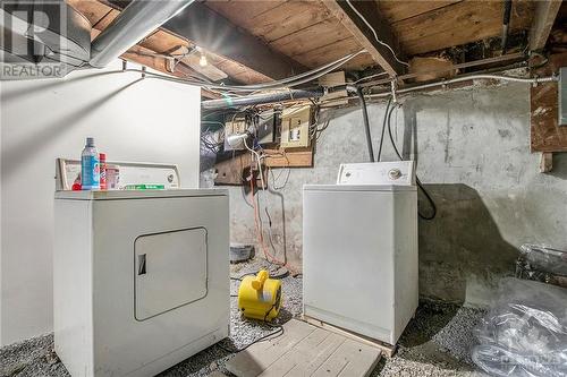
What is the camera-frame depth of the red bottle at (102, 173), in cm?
156.1
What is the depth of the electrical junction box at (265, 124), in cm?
320.6
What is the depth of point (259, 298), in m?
1.94
